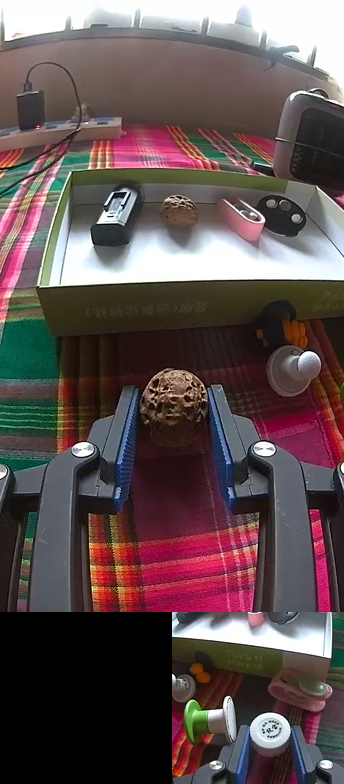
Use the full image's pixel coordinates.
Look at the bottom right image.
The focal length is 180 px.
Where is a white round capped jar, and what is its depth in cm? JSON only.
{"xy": [270, 735], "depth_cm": 11.2}
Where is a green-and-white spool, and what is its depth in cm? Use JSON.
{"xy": [208, 720], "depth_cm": 11.2}
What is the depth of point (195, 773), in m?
0.07
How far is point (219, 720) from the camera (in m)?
0.11
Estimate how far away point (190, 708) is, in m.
0.12
